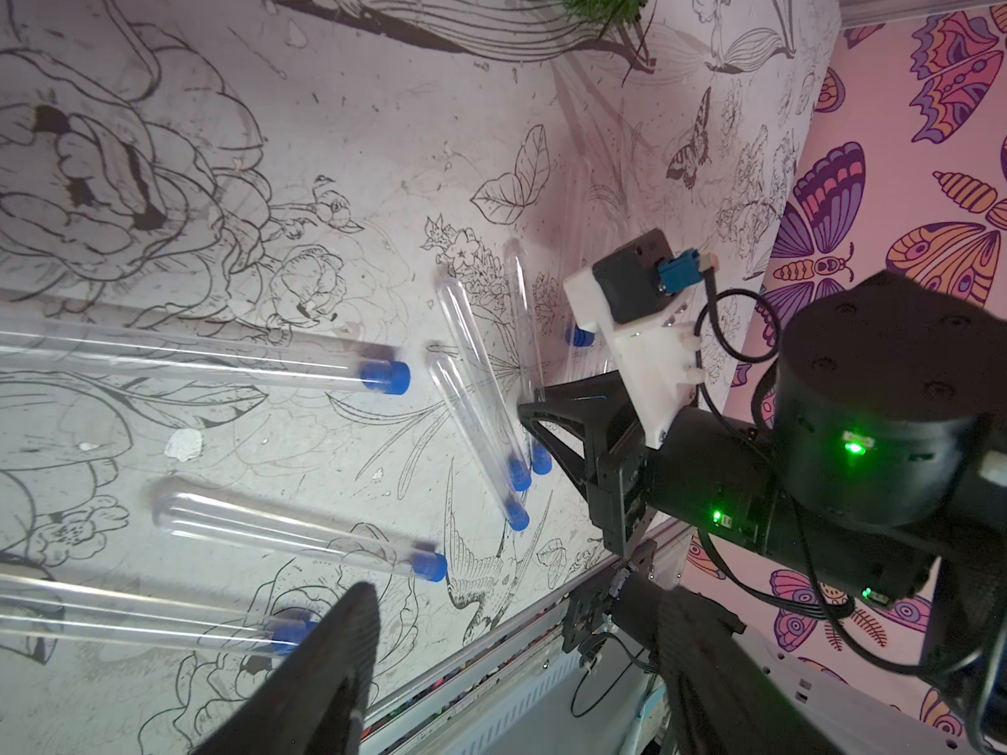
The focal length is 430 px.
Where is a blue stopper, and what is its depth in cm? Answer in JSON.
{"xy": [427, 563], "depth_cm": 25.7}
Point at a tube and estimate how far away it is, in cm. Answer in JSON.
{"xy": [195, 516], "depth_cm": 16.6}
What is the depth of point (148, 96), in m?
0.13
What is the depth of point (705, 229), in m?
0.45
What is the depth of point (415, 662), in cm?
29.2
